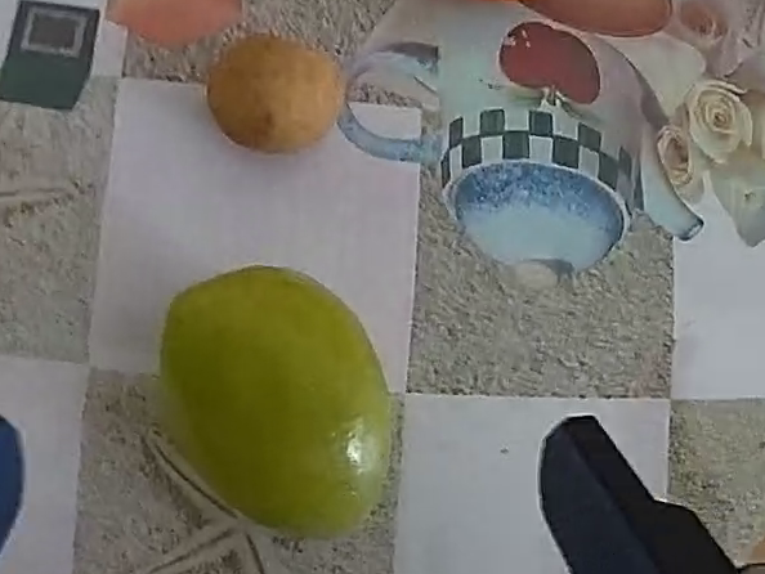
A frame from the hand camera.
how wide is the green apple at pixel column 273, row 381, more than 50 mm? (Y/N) N
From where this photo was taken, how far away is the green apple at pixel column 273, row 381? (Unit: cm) The green apple at pixel column 273, row 381 sits about 12.6 cm away.
